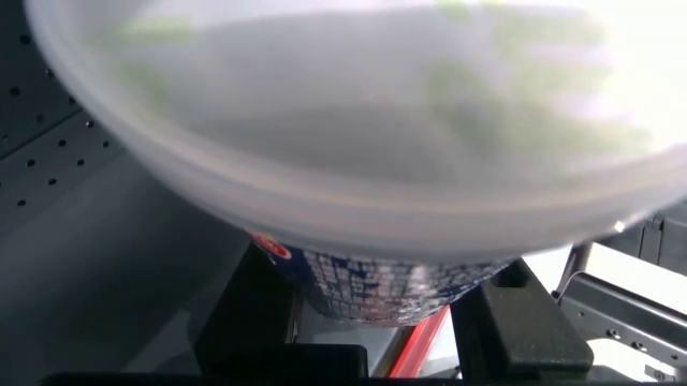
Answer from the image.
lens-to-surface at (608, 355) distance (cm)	31.4
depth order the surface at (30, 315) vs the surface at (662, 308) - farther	surface at (662, 308)
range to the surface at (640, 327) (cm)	32.6
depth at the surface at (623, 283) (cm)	33.8
